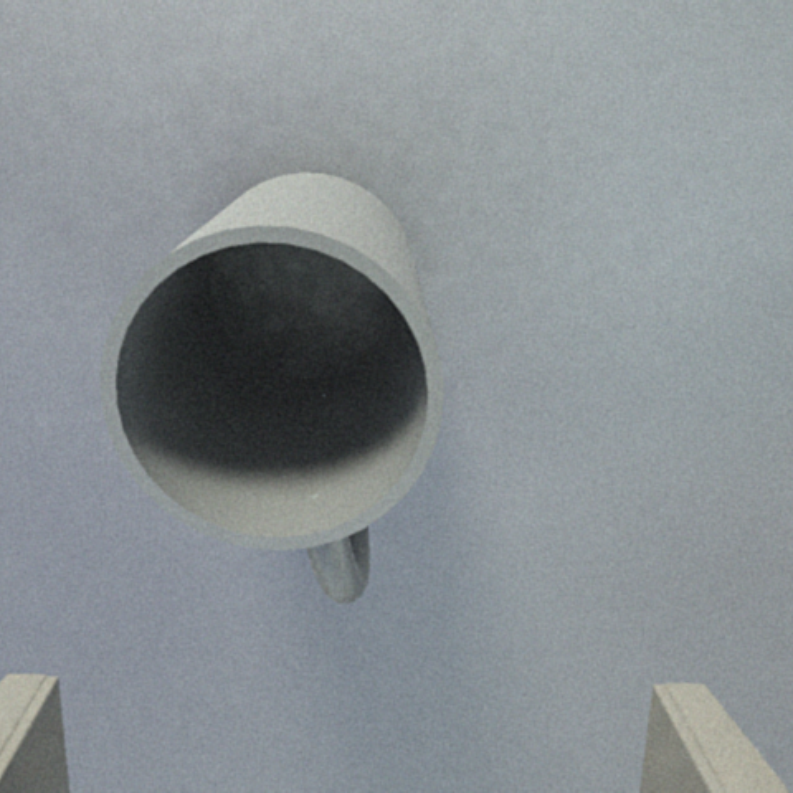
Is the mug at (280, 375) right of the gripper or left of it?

left

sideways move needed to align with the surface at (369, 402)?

0.3 cm right

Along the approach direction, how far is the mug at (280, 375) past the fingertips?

15.8 cm

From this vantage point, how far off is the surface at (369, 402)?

23.0 cm

